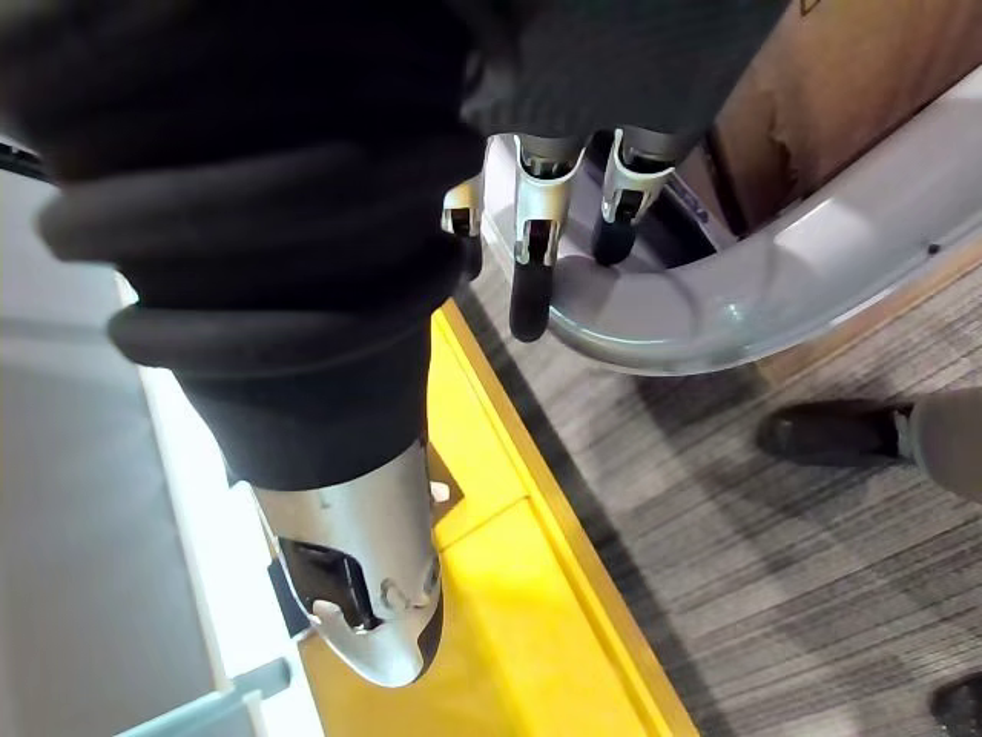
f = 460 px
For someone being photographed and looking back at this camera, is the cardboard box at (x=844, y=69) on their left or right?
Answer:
left
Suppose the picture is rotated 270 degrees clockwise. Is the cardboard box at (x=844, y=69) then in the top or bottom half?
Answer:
top
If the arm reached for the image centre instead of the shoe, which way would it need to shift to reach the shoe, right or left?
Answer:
right
